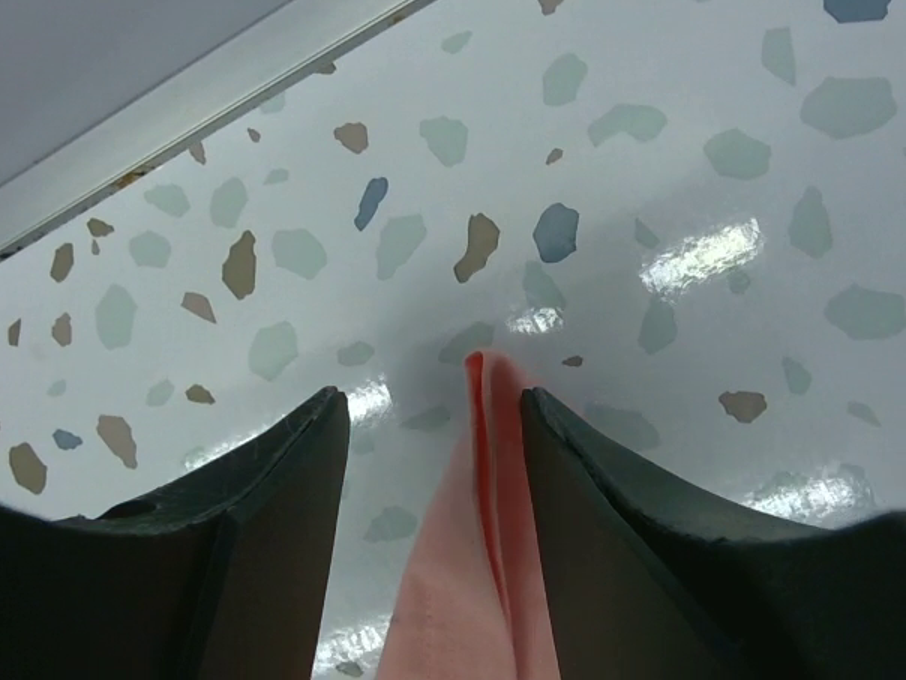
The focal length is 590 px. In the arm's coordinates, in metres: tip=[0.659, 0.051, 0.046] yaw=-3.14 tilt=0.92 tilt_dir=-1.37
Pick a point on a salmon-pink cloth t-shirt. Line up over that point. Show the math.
Salmon-pink cloth t-shirt: pixel (471, 617)
Going straight down, the gripper lands at: (450, 394)
Gap right in the picture ≈ 0.006 m
Gap up in the picture ≈ -0.064 m
Picture right, in the arm's axes = (cos(yaw), sin(yaw)) = (cos(-3.14), sin(-3.14)) = (-1.000, -0.002)
Picture up, in the arm's axes = (-sin(yaw), cos(yaw)) = (0.002, -1.000)
Move = gap right * picture right + gap up * picture up = 0.006 * (-1.000, -0.002) + (-0.064) * (0.002, -1.000) = (-0.006, 0.064) m
Target = tip + move = (0.659, 0.051) + (-0.006, 0.064) = (0.653, 0.115) m
Distance to move = sqrt((-0.006)^2 + 0.064^2) = 0.064 m
Lined up to begin with (within 0.02 m)? 0.064 >= 0.02, so no
